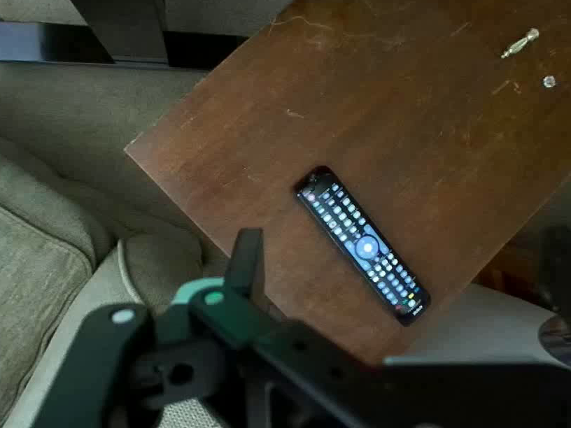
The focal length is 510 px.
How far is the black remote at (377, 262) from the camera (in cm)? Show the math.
Actual size ≈ 21.6 cm
Edge pixels: (308, 175), (419, 314)
Size in the image = √((419 − 308)² + (314 − 175)²) = 178 px
Distance from the camera = focal length × actual size ÷ size in the image = 510 × 21.6 ÷ 178 = 61.9 cm
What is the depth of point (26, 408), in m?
0.560
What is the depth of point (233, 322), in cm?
10.7
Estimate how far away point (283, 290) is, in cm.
59.0
